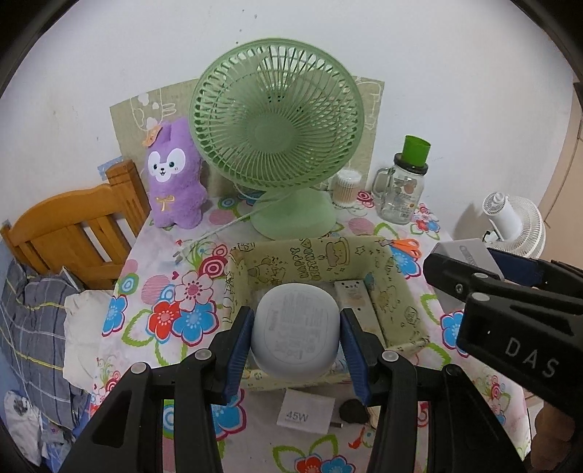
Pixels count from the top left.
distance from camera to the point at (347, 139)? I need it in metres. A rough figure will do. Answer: 0.24 m
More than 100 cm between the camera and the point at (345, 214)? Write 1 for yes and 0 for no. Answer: 0
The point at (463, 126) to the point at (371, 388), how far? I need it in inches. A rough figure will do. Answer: 27 in
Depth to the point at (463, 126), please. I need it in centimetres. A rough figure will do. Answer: 40 cm
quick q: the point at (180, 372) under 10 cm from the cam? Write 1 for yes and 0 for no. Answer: 1
